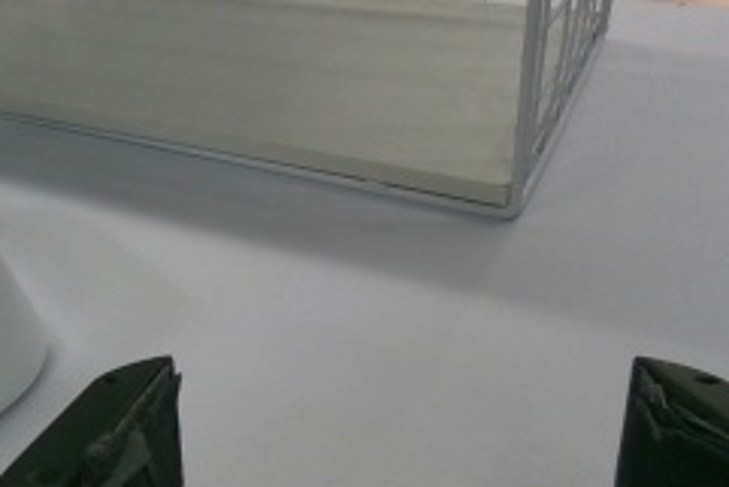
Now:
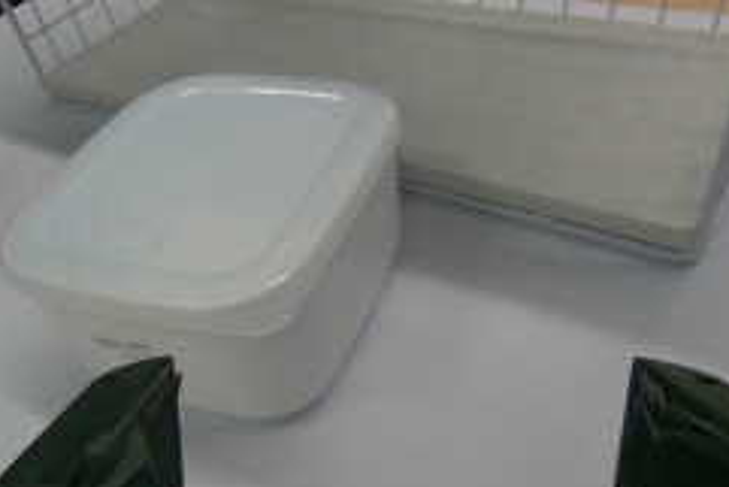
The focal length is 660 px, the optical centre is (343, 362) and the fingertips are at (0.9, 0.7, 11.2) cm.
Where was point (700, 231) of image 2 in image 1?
[516, 185]
